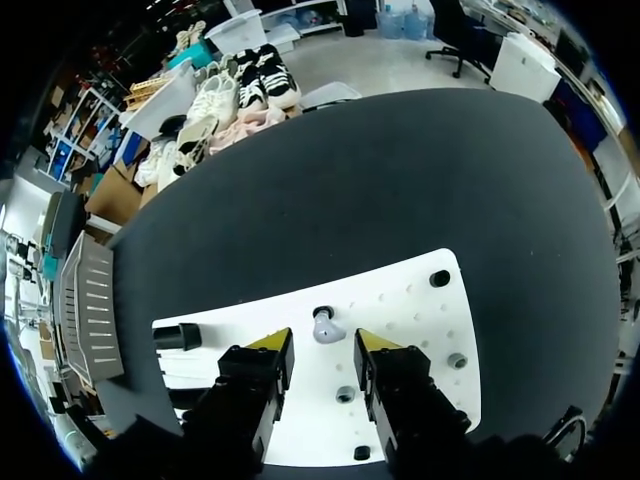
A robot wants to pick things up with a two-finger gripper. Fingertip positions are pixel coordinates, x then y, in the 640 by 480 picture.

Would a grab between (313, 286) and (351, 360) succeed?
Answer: Yes

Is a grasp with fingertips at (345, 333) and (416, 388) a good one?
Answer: No

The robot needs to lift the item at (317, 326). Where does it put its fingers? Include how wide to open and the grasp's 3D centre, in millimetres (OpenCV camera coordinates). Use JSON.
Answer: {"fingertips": [[312, 345], [350, 305]], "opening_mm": 36, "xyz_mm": [4, 48, 128]}

